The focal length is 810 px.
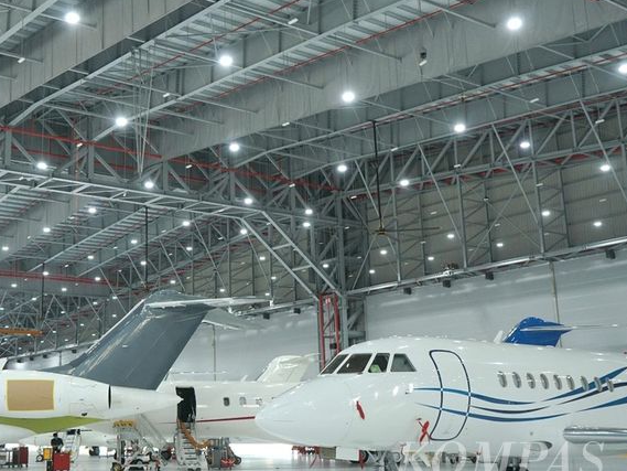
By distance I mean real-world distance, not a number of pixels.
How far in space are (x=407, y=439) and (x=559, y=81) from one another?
749 inches

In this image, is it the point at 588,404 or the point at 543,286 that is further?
the point at 543,286

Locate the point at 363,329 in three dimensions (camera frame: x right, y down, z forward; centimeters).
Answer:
(229, 444, 3916)

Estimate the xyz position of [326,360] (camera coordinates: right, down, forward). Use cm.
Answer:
(57, 591, 3900)

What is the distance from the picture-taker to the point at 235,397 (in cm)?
3018

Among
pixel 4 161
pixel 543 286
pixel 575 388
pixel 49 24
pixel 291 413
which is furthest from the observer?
pixel 543 286

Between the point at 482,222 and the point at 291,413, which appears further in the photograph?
the point at 482,222

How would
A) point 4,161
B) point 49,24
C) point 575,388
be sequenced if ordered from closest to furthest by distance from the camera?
point 575,388 → point 49,24 → point 4,161

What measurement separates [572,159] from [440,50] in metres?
11.5

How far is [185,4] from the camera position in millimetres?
19773

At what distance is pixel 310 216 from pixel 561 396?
2159 centimetres

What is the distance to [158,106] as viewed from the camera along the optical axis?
26.5m

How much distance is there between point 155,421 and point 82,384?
348 inches

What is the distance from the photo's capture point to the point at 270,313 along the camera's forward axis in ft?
145

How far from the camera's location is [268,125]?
27.3 metres

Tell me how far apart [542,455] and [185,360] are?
36.4 m

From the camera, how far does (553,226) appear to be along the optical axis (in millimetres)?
33195

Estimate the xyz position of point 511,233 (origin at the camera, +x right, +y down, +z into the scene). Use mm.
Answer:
(8074, -110, 34484)

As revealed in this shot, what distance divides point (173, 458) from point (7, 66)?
726 inches

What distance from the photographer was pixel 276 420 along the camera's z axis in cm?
1254

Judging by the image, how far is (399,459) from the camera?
741 inches

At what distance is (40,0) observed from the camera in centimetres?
1916
